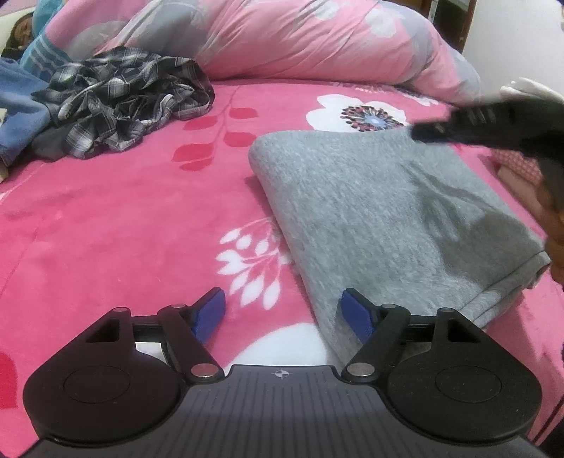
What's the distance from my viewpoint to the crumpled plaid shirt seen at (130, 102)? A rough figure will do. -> 305 mm.
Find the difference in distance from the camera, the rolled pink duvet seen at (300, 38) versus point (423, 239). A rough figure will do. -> 247 mm.
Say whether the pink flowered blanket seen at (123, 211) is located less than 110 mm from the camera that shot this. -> No.
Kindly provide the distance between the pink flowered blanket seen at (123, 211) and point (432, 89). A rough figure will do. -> 895 mm.
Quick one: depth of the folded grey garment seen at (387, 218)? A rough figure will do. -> 185 mm.
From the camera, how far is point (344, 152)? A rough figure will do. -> 221 mm.
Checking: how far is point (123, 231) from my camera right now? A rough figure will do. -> 193 mm.
